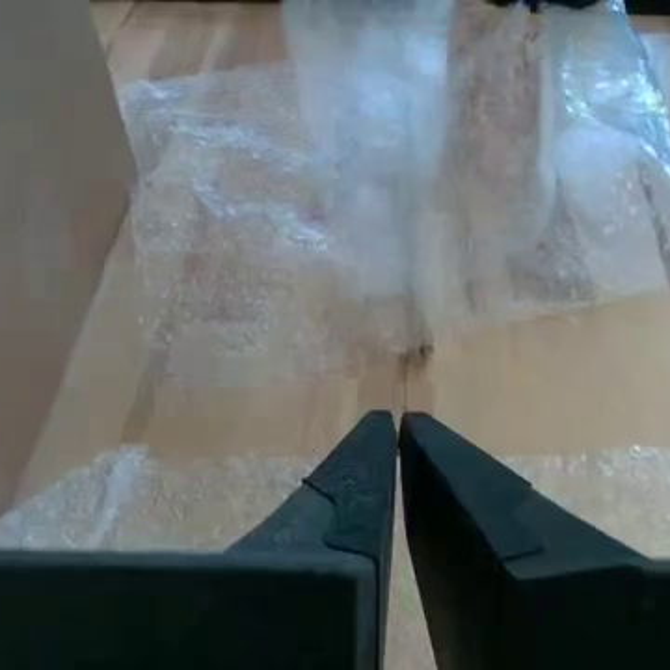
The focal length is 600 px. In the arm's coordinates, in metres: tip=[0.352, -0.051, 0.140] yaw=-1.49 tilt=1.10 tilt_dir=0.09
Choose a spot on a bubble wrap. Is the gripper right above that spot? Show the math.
Bubble wrap: pixel (421, 205)
Spot straight below the gripper: (367, 664)
Error right in the picture ≈ 0.041 m
Error up in the picture ≈ 0.251 m
Picture right, in the arm's axes = (cos(yaw), sin(yaw)) = (cos(-1.49), sin(-1.49)) = (0.081, -0.997)
Picture up, in the arm's axes = (-sin(yaw), cos(yaw)) = (0.997, 0.081)
Move = error right × picture right + error up × picture up = 0.041 × (0.081, -0.997) + 0.251 × (0.997, 0.081) = (0.254, -0.021) m
New position = tip + move = (0.352, -0.051) + (0.254, -0.021) = (0.606, -0.072) m
Length of the move = √(0.254² + (-0.021)²) = 0.255 m
Lined up (within 0.02 m)? 0.255 ≥ 0.02, so no
